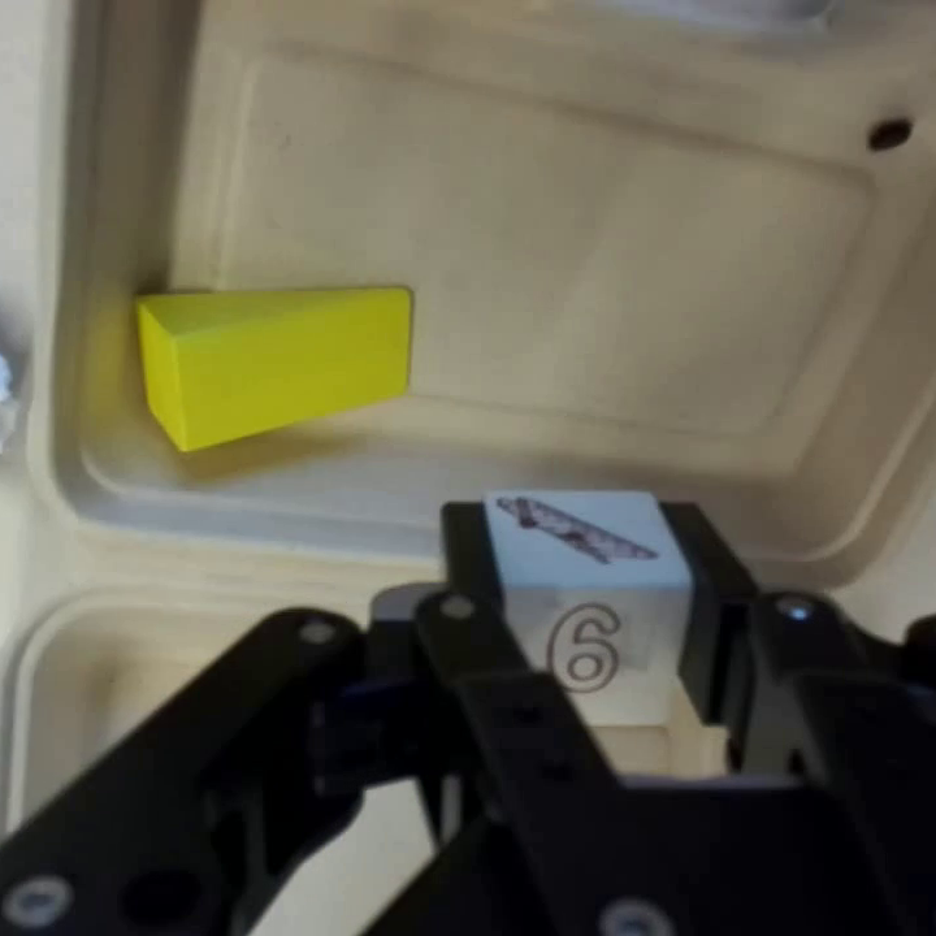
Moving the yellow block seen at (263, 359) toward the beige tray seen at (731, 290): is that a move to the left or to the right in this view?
right
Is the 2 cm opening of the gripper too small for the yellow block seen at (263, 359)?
Yes.
